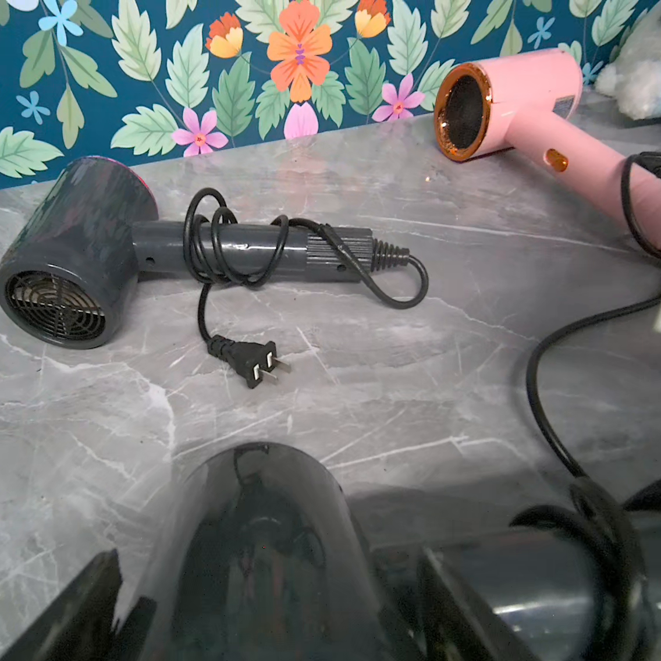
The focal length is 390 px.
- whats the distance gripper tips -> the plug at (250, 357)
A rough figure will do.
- 146 mm
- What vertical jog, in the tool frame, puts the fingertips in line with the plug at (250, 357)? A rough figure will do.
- down: 20 mm
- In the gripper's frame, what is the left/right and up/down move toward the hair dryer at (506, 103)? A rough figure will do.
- right: 204 mm / up: 116 mm
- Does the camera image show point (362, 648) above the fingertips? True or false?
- false
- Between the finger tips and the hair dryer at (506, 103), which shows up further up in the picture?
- the hair dryer at (506, 103)
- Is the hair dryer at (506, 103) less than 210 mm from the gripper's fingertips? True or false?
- false
